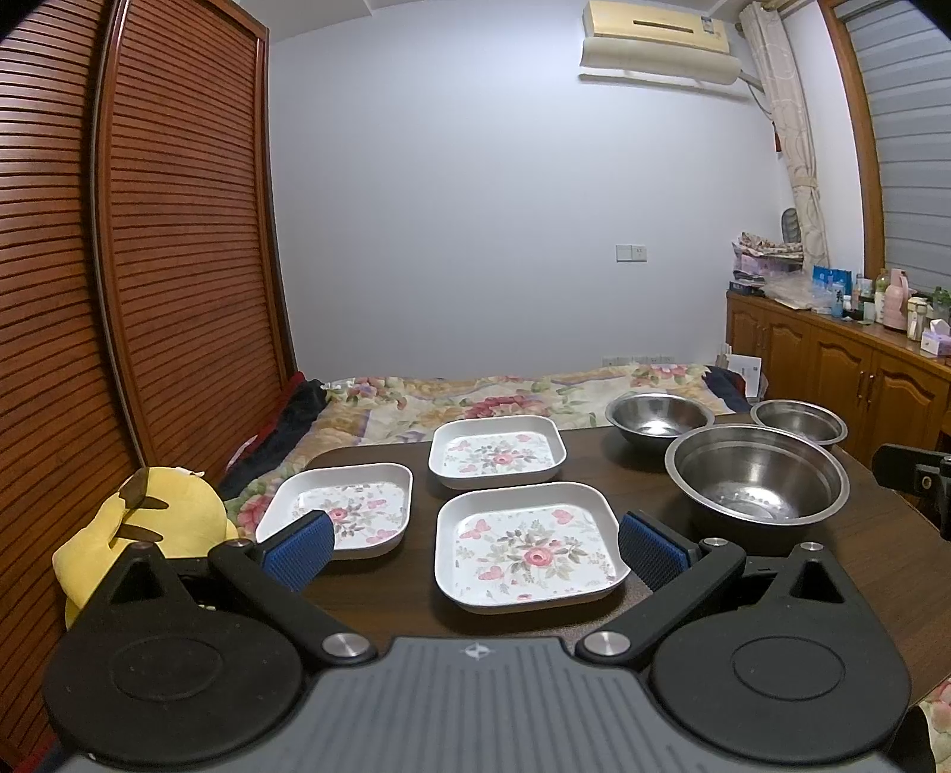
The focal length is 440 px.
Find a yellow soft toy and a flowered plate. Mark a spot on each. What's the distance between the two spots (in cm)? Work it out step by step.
Yellow soft toy: at (170, 508), depth: about 59.3 cm
Flowered plate: at (493, 452), depth: about 52.9 cm
Offset in the image plane: about 54.8 cm
Depth offset = 59.3 - 52.9 = 6.4 cm
Distance = sqrt(offset in the image plane^2 + depth offset^2) = sqrt(54.8^2 + 6.4^2) = 55.2 cm
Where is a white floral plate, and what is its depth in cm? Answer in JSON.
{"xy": [539, 546], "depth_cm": 35.6}
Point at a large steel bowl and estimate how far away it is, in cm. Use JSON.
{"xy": [652, 420], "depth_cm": 54.2}
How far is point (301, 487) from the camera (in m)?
0.47
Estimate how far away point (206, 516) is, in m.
0.64
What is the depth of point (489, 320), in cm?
229.0
